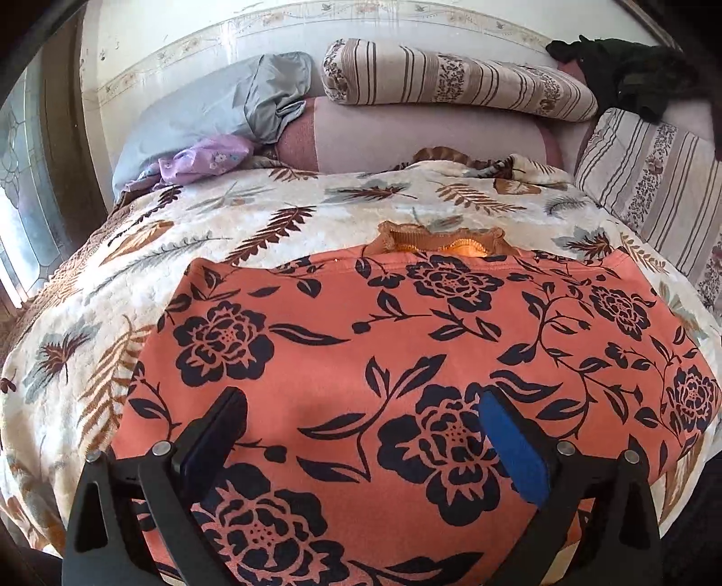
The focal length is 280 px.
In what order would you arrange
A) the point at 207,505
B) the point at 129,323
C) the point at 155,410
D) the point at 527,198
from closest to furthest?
the point at 207,505 < the point at 155,410 < the point at 129,323 < the point at 527,198

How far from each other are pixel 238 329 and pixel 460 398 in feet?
0.455

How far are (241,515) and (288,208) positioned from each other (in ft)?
1.267

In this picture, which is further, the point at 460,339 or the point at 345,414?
the point at 460,339

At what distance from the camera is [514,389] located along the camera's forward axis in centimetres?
12.5

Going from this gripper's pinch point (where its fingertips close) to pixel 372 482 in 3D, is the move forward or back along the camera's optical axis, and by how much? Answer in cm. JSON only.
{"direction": "back", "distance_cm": 3.2}

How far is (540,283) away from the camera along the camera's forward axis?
201mm

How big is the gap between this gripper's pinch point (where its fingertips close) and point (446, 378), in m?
0.045

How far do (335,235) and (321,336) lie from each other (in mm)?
189

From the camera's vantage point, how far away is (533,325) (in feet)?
0.532

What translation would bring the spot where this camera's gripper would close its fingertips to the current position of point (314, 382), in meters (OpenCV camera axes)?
(-0.023, 0.003, 0.006)

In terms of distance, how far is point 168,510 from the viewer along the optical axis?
0.129ft

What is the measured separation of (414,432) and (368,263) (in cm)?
14.9

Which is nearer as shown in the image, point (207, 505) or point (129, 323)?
point (207, 505)

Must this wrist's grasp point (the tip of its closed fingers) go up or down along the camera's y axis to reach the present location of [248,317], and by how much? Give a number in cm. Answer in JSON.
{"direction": "up", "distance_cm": 2.9}

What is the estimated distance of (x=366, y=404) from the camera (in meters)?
0.127

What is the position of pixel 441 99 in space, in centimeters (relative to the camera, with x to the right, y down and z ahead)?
(19.0, -48.7, 48.4)

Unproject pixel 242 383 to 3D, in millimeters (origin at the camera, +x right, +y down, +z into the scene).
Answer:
(-63, 40, 137)

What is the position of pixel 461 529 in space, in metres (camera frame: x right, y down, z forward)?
(0.041, 0.088, 0.079)

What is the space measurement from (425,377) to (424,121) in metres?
0.623

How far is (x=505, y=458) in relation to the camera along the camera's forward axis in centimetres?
7.6

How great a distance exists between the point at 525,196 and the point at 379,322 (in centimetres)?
49.1

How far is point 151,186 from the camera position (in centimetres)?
50.2

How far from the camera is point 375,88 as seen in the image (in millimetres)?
452

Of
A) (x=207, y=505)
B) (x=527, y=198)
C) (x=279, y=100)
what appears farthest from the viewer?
(x=279, y=100)

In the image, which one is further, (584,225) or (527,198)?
(527,198)

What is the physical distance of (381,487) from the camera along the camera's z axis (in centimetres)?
9.6
